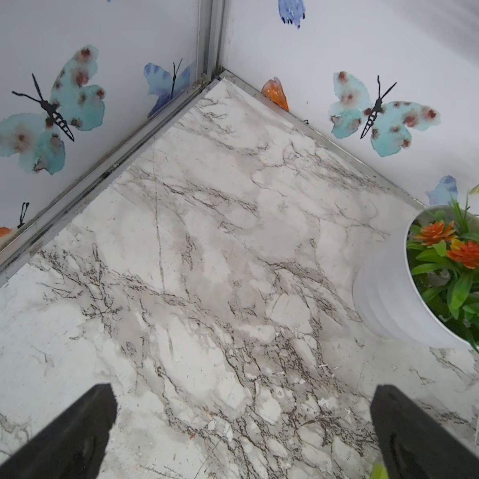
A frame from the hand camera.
(1) Is the plant at pixel (394, 297) to the gripper's left or to its right?
Solution: Right
(2) Along the tool's pointing axis, how far past the tip is the plant at pixel (394, 297) (inches)?
Solution: Approximately 5.6 in
